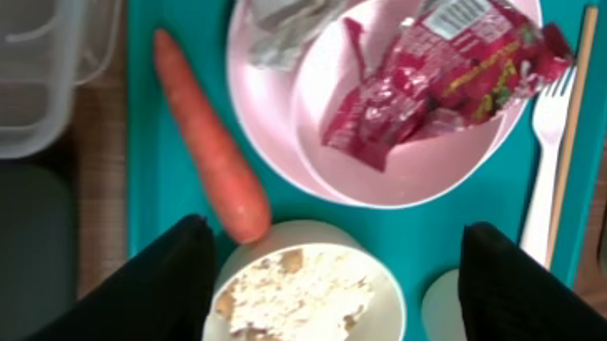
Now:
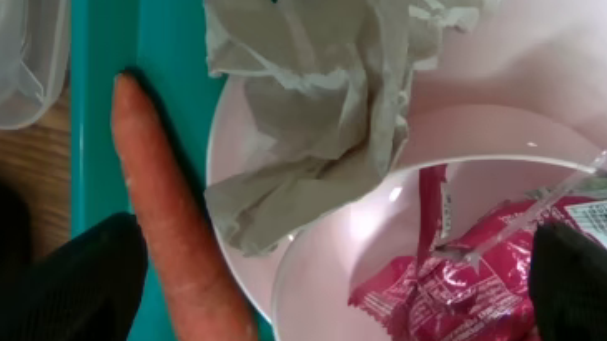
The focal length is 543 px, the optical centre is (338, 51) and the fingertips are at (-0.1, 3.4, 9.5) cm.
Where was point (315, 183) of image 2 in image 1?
[310, 18]
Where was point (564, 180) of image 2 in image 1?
[418, 5]
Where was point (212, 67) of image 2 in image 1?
out of view
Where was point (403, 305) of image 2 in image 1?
[354, 130]
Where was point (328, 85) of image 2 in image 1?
out of view
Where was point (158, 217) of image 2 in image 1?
[187, 101]
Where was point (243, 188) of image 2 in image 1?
[274, 27]
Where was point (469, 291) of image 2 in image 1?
[390, 94]
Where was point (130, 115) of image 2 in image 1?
[166, 50]
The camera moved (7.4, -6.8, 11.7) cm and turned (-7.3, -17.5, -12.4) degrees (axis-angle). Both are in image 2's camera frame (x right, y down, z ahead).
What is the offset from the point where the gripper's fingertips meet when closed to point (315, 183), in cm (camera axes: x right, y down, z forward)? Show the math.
Match in image 1: (310, 18)
Lens distortion: small
Corrected for the turn = (310, 18) rotated by (7.3, 17.5, 12.4) degrees = (495, -42)
Disparity in y = -42 - 183 = -225 px
Pixels from centre = -42 - 51 = -93 px
Depth = (focal length · move down - pixels from centre · move ahead) / disparity = (543 · (-6.8) - (-93) · 11.7) / (-225) = (-3692.4 - (-1088.1)) / (-225) = -2604.3 / (-225) = 11.6 cm
Right of the camera = (x - centre x) · depth / focal length = (315 - 338) · 11.6 / 543 = -0.5 cm
Down from the camera = (y - centre y) · depth / focal length = (183 - 51) · 11.6 / 543 = 2.8 cm
From the fingertips = (right, down, depth) - fingertips = (-0.5, 2.8, 11.6) - (-0.1, 3.4, 9.5) = (-0.4, -0.6, 2.1) cm
Would the fingertips close on that exact spot? no
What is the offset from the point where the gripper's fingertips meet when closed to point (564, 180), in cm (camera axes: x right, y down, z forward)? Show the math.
Match in image 1: (418, 5)
Lens distortion: small
Corrected for the turn = (418, 5) rotated by (7.3, 17.5, 12.4) degrees = (621, -34)
Disparity in y = -34 - 180 = -214 px
Pixels from centre = -34 - 51 = -85 px
Depth = (focal length · move down - pixels from centre · move ahead) / disparity = (543 · (-6.8) - (-85) · 11.7) / (-214) = (-3692.4 - (-994.5)) / (-214) = -2697.9 / (-214) = 12.6 cm
Right of the camera = (x - centre x) · depth / focal length = (564 - 338) · 12.6 / 543 = 5.2 cm
Down from the camera = (y - centre y) · depth / focal length = (180 - 51) · 12.6 / 543 = 3.0 cm
From the fingertips = (right, down, depth) - fingertips = (5.2, 3.0, 12.6) - (-0.1, 3.4, 9.5) = (5.3, -0.4, 3.1) cm
Would the fingertips close on that exact spot? no
